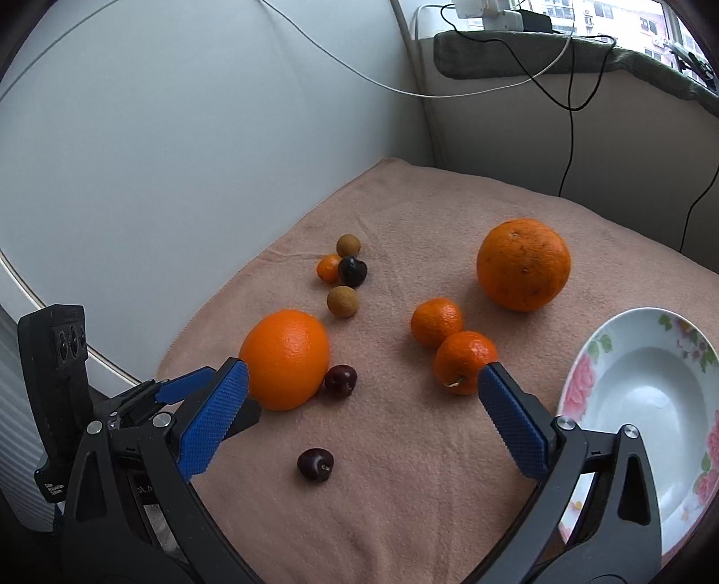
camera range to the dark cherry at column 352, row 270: 9.8 in
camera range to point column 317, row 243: 12.5 in
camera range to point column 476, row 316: 7.8 in
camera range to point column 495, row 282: 6.9 in
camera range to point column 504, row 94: 11.9 in
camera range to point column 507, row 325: 7.2 in
